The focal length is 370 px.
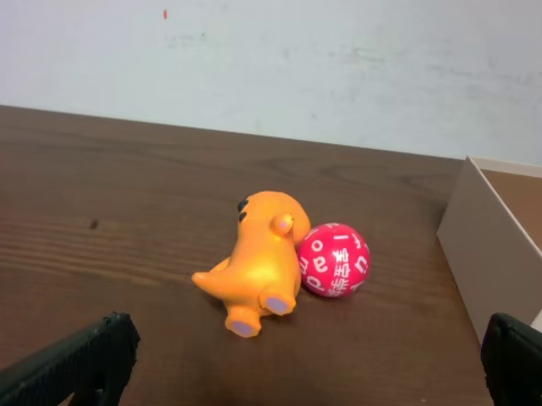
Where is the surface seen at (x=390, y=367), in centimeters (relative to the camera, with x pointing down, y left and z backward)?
(12.4, -9.0, -26.8)

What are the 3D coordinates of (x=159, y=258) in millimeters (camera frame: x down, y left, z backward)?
(52, 103, -354)

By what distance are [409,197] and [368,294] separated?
0.204m

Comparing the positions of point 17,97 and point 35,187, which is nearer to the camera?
point 35,187

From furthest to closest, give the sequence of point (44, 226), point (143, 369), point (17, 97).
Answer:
point (17, 97) → point (44, 226) → point (143, 369)

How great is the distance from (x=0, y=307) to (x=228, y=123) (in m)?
0.403

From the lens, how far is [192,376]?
0.256 metres

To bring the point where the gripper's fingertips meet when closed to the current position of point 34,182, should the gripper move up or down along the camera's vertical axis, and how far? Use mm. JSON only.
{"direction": "up", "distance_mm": 58}

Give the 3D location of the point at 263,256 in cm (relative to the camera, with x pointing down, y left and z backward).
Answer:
(3.9, 0.5, -26.7)

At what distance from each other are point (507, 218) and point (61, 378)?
30.3 cm

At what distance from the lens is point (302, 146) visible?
594 millimetres

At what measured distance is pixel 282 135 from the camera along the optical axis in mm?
613

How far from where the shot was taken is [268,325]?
0.295m

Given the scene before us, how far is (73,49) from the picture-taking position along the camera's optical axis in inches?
22.58

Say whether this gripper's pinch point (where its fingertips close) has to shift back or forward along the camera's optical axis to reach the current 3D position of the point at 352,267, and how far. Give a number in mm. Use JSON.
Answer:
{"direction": "forward", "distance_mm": 193}

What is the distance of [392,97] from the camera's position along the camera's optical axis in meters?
0.557

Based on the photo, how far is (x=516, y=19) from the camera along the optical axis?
47.9 cm

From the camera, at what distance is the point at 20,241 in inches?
14.26

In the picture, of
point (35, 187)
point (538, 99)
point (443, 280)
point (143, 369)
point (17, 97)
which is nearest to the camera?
point (143, 369)

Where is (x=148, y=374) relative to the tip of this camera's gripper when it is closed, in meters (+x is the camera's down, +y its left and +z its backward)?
(0.083, 0.090, -0.161)

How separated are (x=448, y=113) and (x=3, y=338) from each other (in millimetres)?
601

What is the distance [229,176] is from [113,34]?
0.281 metres

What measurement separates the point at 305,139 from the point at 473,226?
0.339 meters

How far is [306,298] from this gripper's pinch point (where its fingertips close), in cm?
23.4

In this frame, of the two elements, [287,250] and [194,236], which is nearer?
[287,250]

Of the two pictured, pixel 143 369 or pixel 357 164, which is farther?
pixel 357 164

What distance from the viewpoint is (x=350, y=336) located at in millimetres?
289
